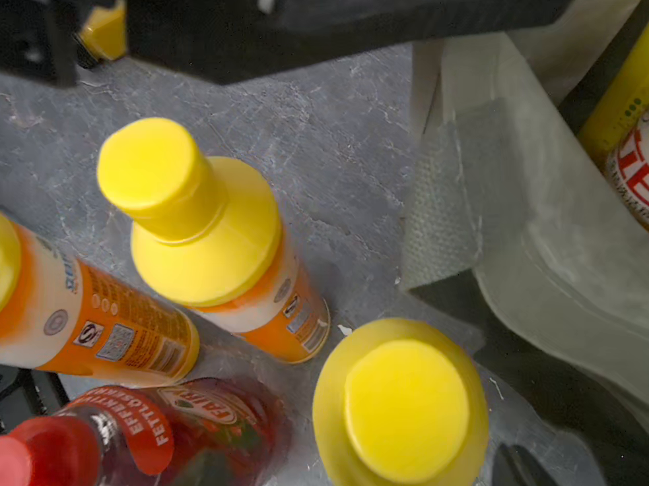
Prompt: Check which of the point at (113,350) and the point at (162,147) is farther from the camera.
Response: Looks like the point at (113,350).

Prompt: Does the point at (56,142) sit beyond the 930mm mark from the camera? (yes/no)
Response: No.

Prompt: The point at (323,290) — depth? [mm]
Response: Around 355mm.

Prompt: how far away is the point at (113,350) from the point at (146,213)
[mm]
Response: Straight line: 148mm.

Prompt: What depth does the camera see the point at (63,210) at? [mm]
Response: Somewhere near 411mm.

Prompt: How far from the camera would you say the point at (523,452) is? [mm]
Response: About 88mm.

